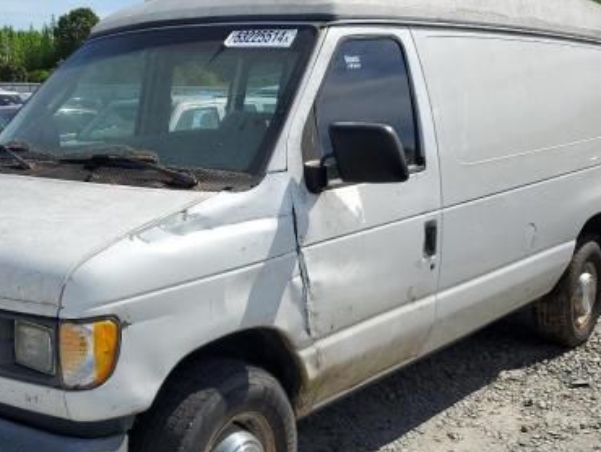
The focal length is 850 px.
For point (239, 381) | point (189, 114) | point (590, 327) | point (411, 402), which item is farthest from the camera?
point (590, 327)

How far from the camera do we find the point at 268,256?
319 centimetres

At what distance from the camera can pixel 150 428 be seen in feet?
9.45

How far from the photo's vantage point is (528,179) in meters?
4.95

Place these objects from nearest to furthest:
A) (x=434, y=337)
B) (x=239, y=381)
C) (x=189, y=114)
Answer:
(x=239, y=381)
(x=189, y=114)
(x=434, y=337)

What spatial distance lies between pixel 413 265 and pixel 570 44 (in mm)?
2533

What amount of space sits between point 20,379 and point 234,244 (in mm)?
875

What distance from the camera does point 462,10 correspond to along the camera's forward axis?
458 centimetres

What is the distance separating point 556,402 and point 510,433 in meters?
0.61

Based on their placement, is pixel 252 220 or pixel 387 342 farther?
pixel 387 342

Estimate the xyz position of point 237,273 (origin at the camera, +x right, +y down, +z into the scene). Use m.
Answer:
(-0.23, 0.17, 3.07)

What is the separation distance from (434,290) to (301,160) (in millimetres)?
1170

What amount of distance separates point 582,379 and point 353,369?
249cm

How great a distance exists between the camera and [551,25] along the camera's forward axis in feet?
18.0

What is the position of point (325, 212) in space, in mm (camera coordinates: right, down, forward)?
(100, -55, 3455)

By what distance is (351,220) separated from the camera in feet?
11.7

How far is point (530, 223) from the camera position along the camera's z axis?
5017 mm

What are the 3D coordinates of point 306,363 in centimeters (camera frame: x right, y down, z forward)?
(2, 56, 345)

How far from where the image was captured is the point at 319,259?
3.42 meters

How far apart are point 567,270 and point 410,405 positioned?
4.93 ft

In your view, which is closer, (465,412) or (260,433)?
(260,433)

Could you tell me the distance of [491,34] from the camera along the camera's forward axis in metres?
4.79

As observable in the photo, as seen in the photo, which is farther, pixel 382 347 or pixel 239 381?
pixel 382 347
